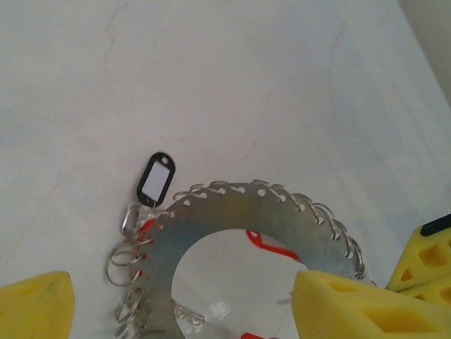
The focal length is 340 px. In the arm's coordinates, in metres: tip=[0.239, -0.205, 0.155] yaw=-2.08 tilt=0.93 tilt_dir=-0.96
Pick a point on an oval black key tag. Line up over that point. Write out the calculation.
Oval black key tag: pixel (156, 179)
Where the gripper would land: (71, 287)
Error right in the image ≈ 0.054 m
Error up in the image ≈ 0.075 m
Image right, in the arm's axes = (cos(yaw), sin(yaw)) = (cos(-2.08), sin(-2.08)) = (-0.487, -0.873)
Image up, in the arm's axes = (-sin(yaw), cos(yaw)) = (0.873, -0.487)
Move = error right × image right + error up × image up = 0.054 × (-0.487, -0.873) + 0.075 × (0.873, -0.487) = (0.039, -0.084) m
Target = tip + move = (0.239, -0.205) + (0.039, -0.084) = (0.278, -0.289) m
Length of the move = √(0.039² + (-0.084)²) = 0.093 m
Already lined up (within 0.02 m)? 0.093 ≥ 0.02, so no
